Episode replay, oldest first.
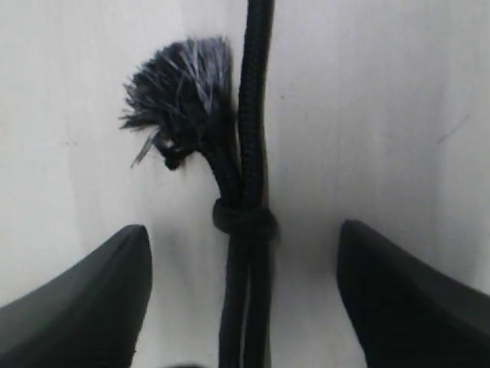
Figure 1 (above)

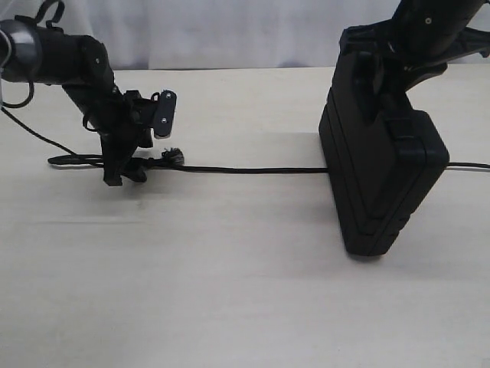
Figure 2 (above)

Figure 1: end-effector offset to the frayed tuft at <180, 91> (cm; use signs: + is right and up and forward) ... (-2, 5, 1)
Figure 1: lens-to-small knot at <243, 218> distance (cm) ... 12
